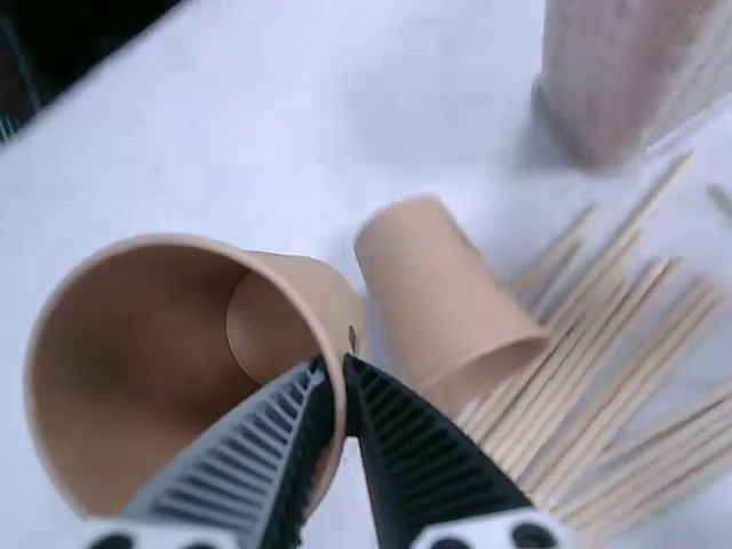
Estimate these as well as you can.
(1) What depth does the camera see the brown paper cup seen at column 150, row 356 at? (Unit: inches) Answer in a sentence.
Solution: That's 6.7 in.
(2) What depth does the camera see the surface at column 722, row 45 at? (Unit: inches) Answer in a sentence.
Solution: That's 7.9 in.
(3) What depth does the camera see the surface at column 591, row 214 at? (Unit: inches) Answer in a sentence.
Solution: That's 10.8 in.
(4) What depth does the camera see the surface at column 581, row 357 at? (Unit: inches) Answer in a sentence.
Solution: That's 10.4 in.
